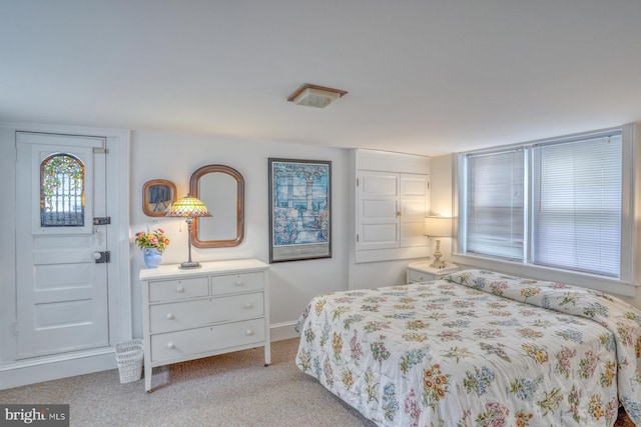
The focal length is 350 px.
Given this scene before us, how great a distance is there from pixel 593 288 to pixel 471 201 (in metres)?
1.51

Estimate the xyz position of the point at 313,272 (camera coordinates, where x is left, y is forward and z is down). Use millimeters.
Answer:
(74, 3910, 669)

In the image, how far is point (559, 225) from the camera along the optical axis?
3.29m

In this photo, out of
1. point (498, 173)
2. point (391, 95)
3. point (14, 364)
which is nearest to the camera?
point (391, 95)

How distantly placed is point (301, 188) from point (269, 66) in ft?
7.18

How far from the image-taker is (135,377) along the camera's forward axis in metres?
2.81

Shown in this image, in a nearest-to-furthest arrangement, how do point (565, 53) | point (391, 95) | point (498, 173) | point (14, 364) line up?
point (565, 53) → point (391, 95) → point (14, 364) → point (498, 173)

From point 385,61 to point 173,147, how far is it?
7.62 ft

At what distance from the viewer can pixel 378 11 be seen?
120cm

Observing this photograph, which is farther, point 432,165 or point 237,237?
point 432,165

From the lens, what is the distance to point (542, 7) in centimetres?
117

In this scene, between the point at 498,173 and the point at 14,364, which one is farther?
the point at 498,173

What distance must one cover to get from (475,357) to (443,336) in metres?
0.29

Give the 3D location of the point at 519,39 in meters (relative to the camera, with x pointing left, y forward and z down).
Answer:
(-0.80, 1.39, -0.70)

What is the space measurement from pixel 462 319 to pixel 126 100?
2.60m

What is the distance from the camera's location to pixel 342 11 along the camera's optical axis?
1194 mm

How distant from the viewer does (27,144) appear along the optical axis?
2758 mm

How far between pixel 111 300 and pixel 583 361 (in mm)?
3529

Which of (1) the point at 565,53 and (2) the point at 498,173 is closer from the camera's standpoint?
(1) the point at 565,53

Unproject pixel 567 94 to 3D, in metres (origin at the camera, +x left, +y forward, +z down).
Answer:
(-1.46, 2.05, -0.71)

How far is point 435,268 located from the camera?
406 cm

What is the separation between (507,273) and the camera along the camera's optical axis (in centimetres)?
365

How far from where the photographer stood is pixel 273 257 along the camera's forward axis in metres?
3.67
